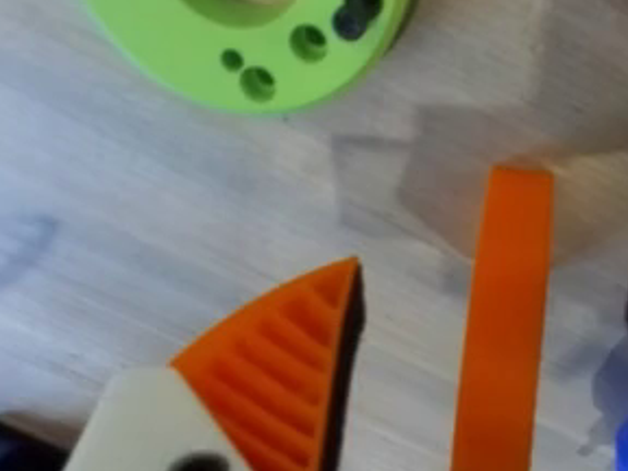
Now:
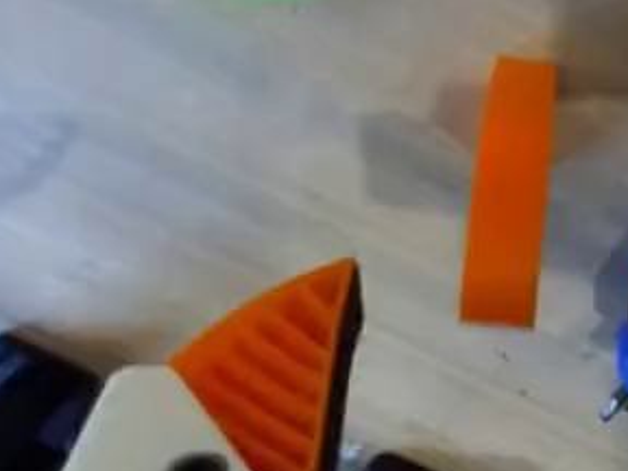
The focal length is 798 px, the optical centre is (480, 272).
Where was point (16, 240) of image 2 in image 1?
[0, 332]
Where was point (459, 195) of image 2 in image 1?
[455, 296]
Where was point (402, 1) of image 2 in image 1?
[394, 111]
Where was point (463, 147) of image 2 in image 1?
[457, 251]
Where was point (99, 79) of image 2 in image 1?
[82, 182]
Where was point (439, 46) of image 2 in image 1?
[433, 155]
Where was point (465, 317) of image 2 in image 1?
[456, 468]
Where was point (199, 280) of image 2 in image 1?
hidden
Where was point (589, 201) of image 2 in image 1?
[587, 304]
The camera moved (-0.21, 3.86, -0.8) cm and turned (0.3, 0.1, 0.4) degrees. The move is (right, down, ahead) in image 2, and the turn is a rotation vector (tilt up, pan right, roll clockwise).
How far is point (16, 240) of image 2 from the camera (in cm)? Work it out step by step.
Match in image 1: (0, 332)
Lens distortion: small
Without the rotation = (0, 332) rotated by (-0.3, -0.1, -0.4) degrees = (-2, 340)
Disparity in y = 340 - 240 = 100 px
Pixels from centre = 340 - 272 = 68 px
Depth = (focal length · move down - pixels from centre · move ahead) / disparity = (798 · 3.86 - 68 · (-0.8)) / 100 = (3080.28 - (-54.4)) / 100 = 3134.68 / 100 = 31.3 cm
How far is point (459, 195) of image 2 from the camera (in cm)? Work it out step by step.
Match in image 1: (455, 296)
Lens distortion: small
Without the rotation = (455, 296) rotated by (-0.3, -0.1, -0.4) degrees = (454, 300)
Disparity in y = 300 - 195 = 105 px
Pixels from centre = 300 - 272 = 28 px
Depth = (focal length · move down - pixels from centre · move ahead) / disparity = (798 · 3.86 - 28 · (-0.8)) / 105 = (3080.28 - (-22.4)) / 105 = 3102.68 / 105 = 29.5 cm
